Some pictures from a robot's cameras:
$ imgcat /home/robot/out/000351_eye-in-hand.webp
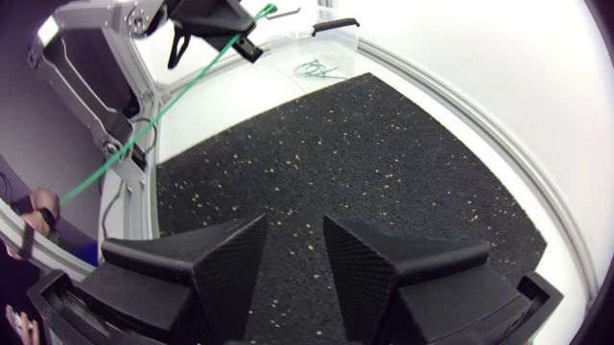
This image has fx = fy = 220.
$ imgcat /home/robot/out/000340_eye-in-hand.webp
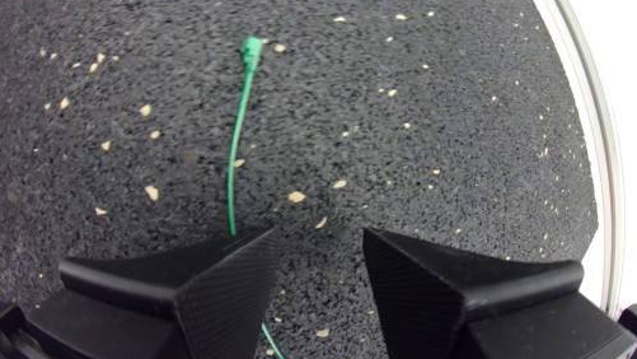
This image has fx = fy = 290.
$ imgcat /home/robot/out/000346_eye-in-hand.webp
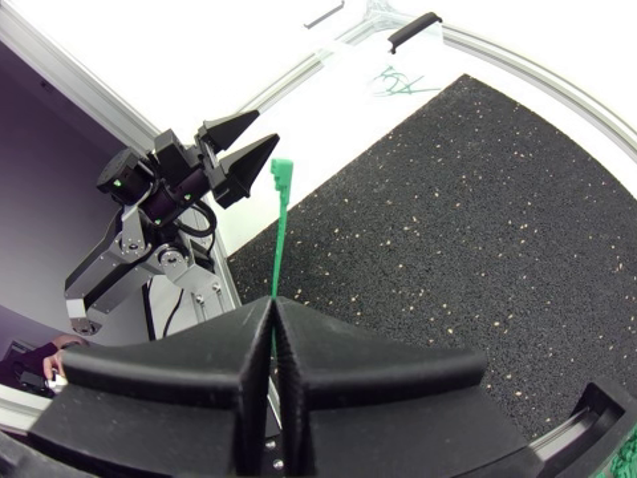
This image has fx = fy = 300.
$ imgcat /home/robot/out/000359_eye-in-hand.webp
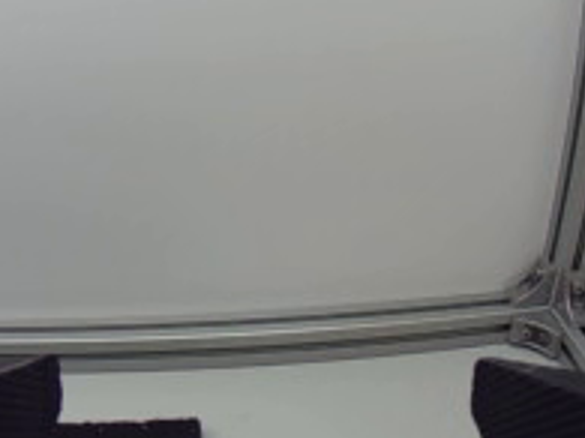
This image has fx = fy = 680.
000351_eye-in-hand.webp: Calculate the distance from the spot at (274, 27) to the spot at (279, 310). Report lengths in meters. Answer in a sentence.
The straight-line distance between the spot at (274, 27) and the spot at (279, 310) is 0.677 m.
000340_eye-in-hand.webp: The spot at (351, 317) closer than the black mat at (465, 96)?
yes
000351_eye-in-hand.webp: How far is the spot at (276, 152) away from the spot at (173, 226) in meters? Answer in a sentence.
distance from the spot at (276, 152) to the spot at (173, 226) is roughly 0.235 m
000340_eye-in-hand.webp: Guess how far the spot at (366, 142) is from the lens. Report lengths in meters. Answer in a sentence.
Looking through the camera, the spot at (366, 142) is about 0.129 m away.
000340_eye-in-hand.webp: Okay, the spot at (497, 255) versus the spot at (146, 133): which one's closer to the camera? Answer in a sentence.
When the spot at (497, 255) and the spot at (146, 133) are compared by distance to the camera, the closer is the spot at (146, 133).
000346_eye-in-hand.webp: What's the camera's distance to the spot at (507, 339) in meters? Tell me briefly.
The depth of the spot at (507, 339) is 0.291 m.
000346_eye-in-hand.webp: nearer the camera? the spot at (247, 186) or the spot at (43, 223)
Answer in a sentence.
Of the spot at (247, 186) and the spot at (43, 223), the lower depth value goes to the spot at (247, 186).
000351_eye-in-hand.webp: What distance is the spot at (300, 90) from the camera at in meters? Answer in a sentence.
From the lens, the spot at (300, 90) is about 0.535 m away.
